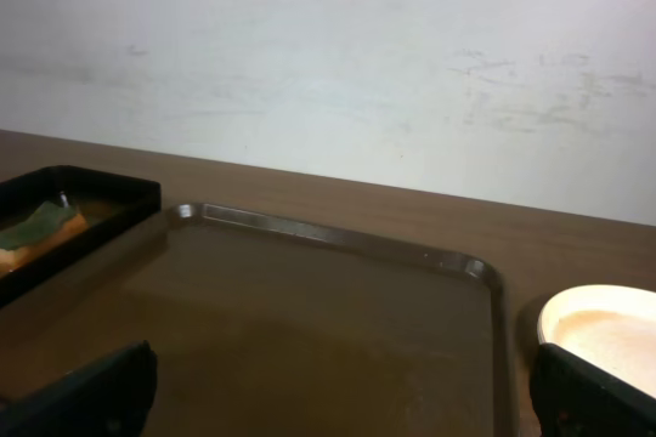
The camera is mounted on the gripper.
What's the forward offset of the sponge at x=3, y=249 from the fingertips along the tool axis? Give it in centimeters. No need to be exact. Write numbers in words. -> Twenty-six centimetres.
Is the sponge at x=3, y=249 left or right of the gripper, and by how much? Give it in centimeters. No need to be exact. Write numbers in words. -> Left by thirty-three centimetres.
